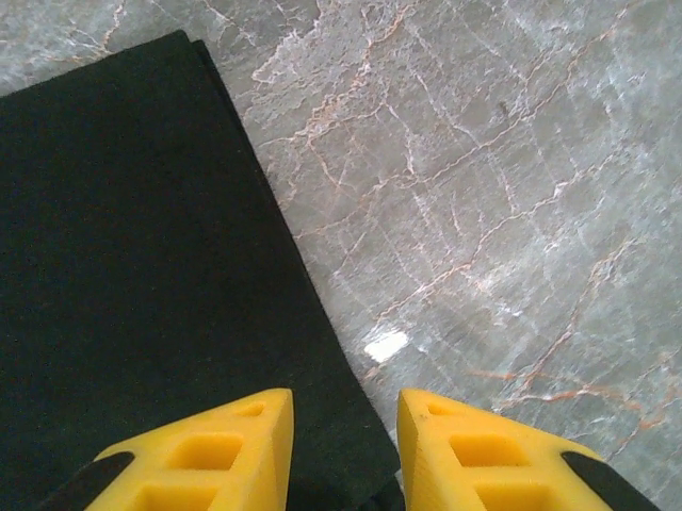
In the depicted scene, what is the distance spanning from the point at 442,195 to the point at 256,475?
0.373 feet

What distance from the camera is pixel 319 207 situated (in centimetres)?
13.7

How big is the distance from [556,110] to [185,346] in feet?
0.512

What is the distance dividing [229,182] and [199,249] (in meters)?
0.022

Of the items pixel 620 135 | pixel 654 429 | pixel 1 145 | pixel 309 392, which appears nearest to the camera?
pixel 1 145

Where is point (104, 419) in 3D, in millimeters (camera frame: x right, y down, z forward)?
(-71, 50, 122)

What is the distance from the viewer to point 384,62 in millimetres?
137

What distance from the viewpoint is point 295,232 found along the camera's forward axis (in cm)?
13.6

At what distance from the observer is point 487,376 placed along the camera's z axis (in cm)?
16.2

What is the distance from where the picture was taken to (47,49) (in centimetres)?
11.2

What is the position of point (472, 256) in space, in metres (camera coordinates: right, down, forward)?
(0.047, 0.001, 0.155)

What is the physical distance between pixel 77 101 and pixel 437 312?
130mm

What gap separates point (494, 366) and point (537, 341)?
2.1 centimetres

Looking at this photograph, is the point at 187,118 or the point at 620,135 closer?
the point at 187,118

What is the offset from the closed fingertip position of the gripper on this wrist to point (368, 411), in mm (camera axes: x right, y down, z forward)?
(7, 20, 50)

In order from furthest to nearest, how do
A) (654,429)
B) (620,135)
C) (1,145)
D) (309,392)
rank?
1. (654,429)
2. (620,135)
3. (309,392)
4. (1,145)

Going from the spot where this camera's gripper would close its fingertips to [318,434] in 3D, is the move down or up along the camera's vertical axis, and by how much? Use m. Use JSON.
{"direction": "down", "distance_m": 0.026}

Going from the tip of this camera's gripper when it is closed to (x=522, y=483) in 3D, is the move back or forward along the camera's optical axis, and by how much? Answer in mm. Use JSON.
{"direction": "back", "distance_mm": 36}

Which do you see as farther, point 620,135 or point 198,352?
point 620,135

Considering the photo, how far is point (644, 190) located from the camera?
173 millimetres

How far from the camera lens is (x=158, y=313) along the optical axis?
12.3cm

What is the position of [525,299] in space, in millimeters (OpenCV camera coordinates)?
(71, 19, 163)

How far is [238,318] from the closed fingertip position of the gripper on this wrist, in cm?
5.1

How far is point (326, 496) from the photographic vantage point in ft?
0.463

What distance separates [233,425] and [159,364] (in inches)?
2.49

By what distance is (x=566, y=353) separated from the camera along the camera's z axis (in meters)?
0.171

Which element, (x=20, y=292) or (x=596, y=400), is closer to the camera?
(x=20, y=292)
